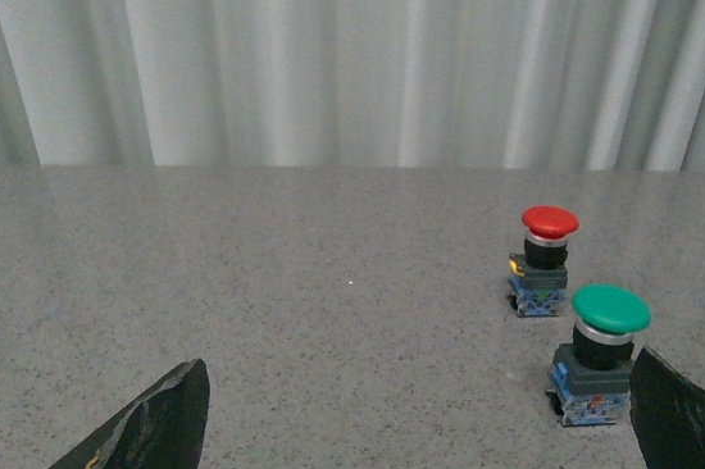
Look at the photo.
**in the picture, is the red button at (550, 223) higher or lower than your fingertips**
higher

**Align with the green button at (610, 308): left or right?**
right

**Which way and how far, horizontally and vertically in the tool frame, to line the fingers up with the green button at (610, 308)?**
11.6 centimetres to the right, then 8.2 centimetres down

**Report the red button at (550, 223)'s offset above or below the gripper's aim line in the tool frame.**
8.3 centimetres down

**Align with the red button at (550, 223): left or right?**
right

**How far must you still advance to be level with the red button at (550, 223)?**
23.4 centimetres

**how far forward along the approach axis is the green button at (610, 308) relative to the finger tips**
13.5 centimetres

